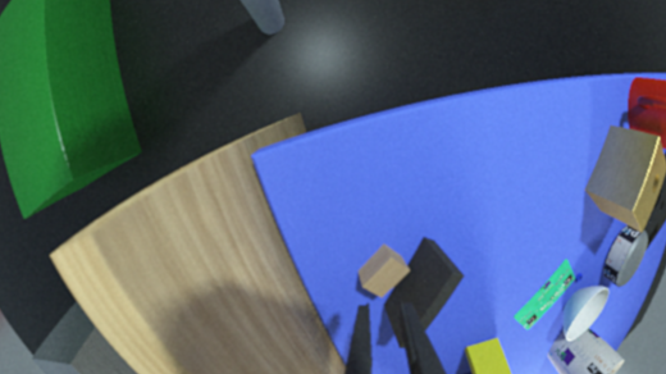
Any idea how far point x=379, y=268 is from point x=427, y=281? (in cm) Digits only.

3.1

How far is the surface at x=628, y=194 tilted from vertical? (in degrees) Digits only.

0

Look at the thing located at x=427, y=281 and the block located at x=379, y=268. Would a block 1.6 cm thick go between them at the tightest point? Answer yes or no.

no

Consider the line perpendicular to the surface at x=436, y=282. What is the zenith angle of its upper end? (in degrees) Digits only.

90

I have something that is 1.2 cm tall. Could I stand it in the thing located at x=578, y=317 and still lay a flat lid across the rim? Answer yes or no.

yes

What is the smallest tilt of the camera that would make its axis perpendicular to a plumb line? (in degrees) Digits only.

73

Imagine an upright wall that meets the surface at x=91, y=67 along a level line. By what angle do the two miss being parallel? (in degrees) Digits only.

0

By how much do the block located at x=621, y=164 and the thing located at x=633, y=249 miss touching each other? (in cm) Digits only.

8.0

